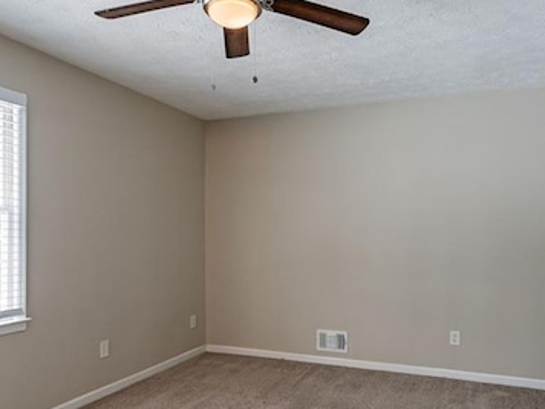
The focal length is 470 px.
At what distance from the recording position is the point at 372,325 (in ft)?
14.2

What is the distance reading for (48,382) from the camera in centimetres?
314

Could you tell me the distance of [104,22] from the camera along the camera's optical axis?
9.12 feet

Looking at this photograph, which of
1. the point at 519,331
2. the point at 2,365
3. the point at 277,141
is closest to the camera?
the point at 2,365

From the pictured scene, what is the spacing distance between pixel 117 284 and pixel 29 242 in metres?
0.88

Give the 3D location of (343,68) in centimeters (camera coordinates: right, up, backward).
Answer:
(53, 100, -353)

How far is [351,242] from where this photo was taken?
4.46 meters

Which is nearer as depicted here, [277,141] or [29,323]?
[29,323]

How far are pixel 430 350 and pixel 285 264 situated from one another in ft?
5.20

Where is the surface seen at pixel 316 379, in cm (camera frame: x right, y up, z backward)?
(38, -153, -402)

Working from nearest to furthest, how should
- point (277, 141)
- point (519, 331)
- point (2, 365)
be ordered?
point (2, 365)
point (519, 331)
point (277, 141)

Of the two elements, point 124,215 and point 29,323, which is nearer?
point 29,323

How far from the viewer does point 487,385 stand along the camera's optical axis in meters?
3.81

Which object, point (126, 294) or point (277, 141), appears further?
point (277, 141)

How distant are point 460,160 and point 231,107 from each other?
217cm

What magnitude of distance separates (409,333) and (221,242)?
2.11 metres

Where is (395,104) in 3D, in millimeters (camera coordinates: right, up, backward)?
(1132, 903, -4365)

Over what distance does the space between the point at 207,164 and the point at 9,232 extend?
2418 mm

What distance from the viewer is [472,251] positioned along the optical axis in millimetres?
4022

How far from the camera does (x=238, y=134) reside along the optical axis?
5.01 meters

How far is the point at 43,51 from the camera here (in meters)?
3.22

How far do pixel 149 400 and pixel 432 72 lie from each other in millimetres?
3281

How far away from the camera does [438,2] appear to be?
99.5 inches
